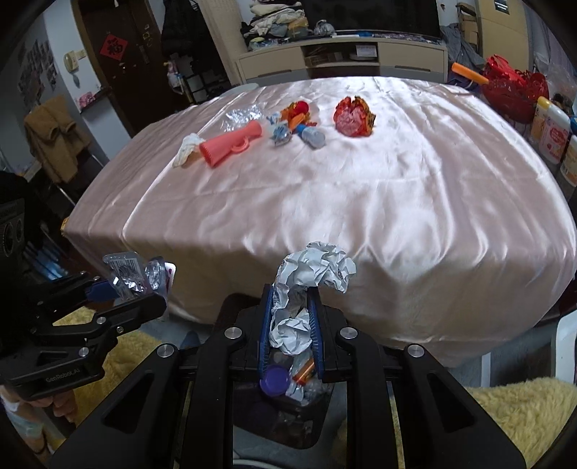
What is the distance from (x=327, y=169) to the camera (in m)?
0.221

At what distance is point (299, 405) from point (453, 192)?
1.515ft

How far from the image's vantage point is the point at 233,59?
1191 mm

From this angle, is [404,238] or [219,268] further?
[219,268]

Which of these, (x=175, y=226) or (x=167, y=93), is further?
(x=167, y=93)

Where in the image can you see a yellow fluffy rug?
(523, 415)

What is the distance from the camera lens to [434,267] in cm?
13.9

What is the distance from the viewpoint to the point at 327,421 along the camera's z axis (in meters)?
0.224

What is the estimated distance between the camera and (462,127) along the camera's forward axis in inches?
8.94

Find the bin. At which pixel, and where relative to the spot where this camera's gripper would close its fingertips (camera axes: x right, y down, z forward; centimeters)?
[288,408], offset (0.0, 32.0, 23.8)

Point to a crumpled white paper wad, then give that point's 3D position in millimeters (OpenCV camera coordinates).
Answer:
(310,278), at (10, 19, 102)

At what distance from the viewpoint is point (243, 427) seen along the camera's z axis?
342mm

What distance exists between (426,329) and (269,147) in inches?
11.70

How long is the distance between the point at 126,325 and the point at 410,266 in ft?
0.659

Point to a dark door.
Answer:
(115, 62)

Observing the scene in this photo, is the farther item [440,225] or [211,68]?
[211,68]

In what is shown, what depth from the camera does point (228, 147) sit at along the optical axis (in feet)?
0.912

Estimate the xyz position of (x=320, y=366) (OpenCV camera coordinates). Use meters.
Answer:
(0.011, 0.046, 0.070)

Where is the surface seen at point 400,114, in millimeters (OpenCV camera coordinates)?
(173, -190, 273)

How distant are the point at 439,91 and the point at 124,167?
76.7 centimetres

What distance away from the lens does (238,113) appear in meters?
0.323
